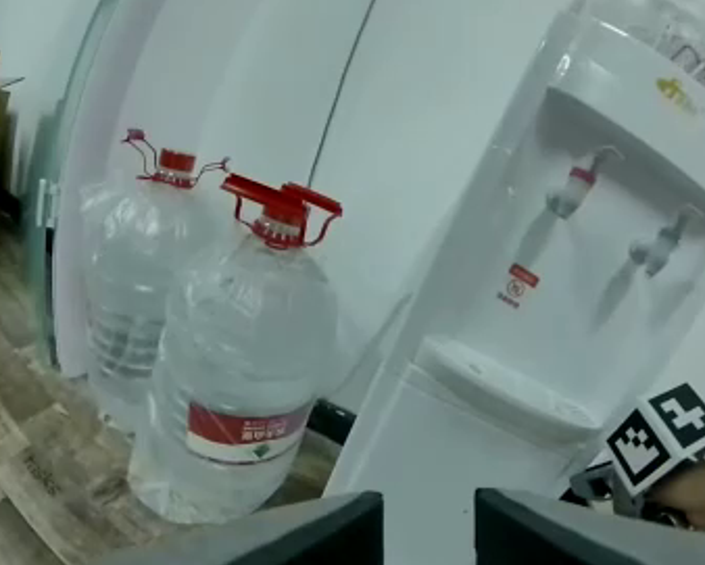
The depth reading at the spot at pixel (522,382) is 0.307 meters.
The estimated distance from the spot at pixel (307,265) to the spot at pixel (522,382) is 0.318 meters.
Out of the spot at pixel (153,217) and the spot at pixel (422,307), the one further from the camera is the spot at pixel (153,217).
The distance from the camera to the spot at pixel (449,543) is 0.367 meters.
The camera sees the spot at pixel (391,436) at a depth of 0.360 meters.
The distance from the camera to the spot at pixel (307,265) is 0.449 meters.
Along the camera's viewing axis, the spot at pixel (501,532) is 0.071 meters out.
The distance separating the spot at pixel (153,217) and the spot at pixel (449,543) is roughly 0.699 meters.
